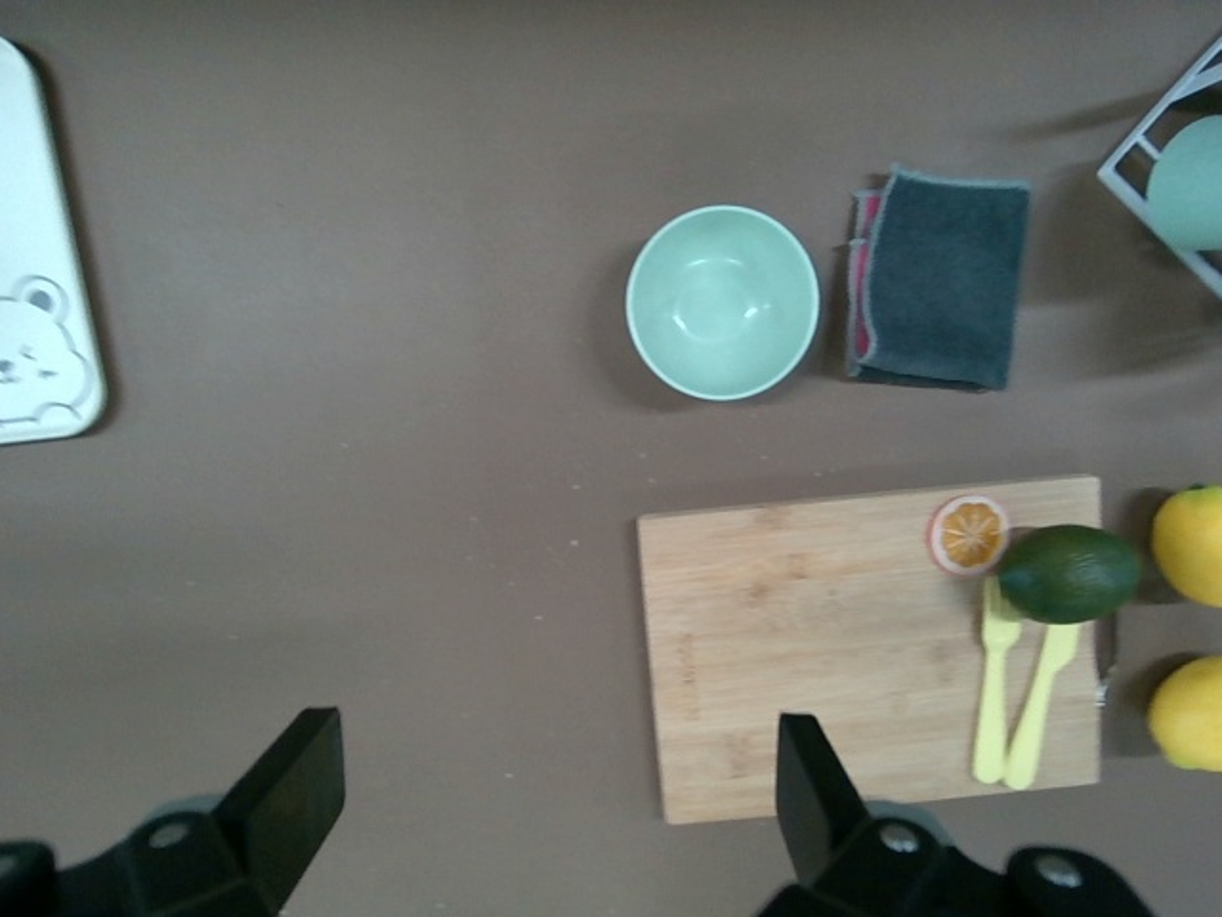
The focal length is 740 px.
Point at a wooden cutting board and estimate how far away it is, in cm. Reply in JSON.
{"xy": [816, 606], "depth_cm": 53.4}
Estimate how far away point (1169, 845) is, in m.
0.574
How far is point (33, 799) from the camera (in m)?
0.569
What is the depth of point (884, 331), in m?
0.484
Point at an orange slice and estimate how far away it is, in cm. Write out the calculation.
Pixel: (969, 530)
Endpoints: (969, 495), (969, 575)
Apparent size = 575 − 495 = 80 px
Actual size ≈ 5.8 cm
Depth = focal length × actual size / apparent size = 740 × 5.8 / 80 = 53.6 cm
